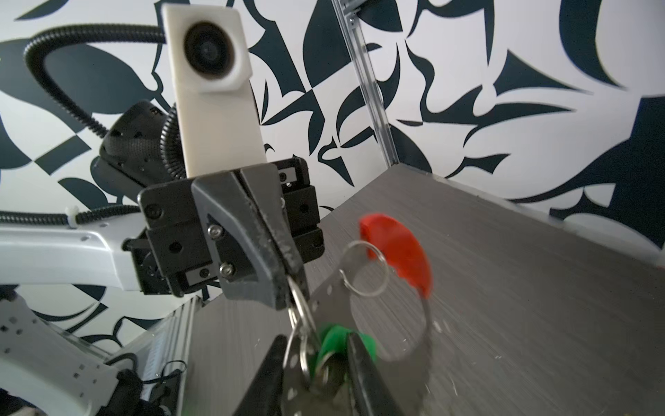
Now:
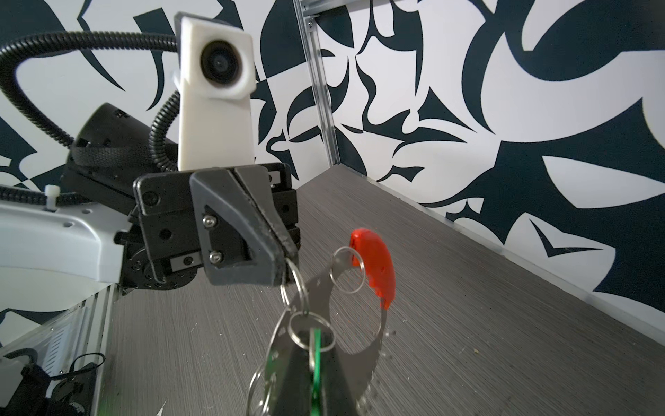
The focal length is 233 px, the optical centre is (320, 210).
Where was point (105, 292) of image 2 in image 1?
[189, 303]
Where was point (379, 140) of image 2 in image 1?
[443, 130]
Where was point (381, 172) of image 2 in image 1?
[449, 166]
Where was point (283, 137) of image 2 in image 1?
[333, 145]
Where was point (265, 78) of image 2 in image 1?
[311, 88]
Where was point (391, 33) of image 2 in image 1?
[446, 1]
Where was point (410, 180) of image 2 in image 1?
[491, 171]
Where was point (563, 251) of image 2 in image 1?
out of view
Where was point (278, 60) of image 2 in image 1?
[322, 66]
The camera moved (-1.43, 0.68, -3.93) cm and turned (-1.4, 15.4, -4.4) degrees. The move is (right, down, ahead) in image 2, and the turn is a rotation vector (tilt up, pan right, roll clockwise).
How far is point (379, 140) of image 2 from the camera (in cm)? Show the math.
Match in image 1: (443, 130)
Lens distortion: small
With the camera's turn undone = (443, 130) rotated by (1.4, -15.4, 4.4) degrees = (377, 138)
Parallax in x = 377 - 379 = -2 px, too small to triangulate
Depth ≈ 59.9 cm
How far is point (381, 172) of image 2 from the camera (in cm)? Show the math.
Match in image 1: (449, 166)
Lens distortion: small
With the camera's turn undone = (449, 166) rotated by (1.4, -15.4, 4.4) degrees = (379, 172)
Parallax in x = 379 - 381 = -2 px, too small to triangulate
Depth ≈ 65.3 cm
